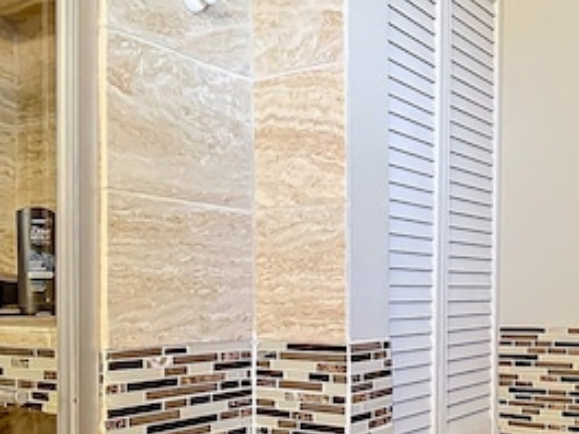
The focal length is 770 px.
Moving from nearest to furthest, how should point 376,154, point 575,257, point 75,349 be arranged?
point 75,349, point 376,154, point 575,257

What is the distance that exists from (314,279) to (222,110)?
1.05ft

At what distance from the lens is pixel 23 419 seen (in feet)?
4.21

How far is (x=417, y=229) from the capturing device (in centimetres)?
153

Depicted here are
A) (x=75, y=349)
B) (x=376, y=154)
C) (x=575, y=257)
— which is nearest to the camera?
(x=75, y=349)

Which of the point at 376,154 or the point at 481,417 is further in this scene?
the point at 481,417

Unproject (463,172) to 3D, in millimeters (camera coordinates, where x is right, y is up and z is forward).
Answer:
(395, 100, 1714)

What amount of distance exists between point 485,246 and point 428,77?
0.44m

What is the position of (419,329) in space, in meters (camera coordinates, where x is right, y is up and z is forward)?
(0.26, -0.23, 1.52)

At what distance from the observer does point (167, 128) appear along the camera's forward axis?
1.25 metres

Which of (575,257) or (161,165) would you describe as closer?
(161,165)

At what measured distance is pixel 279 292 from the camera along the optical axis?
1325 mm

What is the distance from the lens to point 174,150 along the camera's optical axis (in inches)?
49.3

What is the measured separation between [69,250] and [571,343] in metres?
1.12

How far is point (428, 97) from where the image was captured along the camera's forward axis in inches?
62.8

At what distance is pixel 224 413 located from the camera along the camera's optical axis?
1.30m

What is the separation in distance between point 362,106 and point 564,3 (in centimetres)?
77

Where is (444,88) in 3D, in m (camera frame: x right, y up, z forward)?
(0.33, 0.27, 1.64)

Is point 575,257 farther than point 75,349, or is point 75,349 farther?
point 575,257

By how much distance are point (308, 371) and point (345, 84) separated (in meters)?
0.48

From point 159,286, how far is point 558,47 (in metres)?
1.12

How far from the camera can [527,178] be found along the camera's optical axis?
70.5 inches

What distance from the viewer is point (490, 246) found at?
5.90 feet
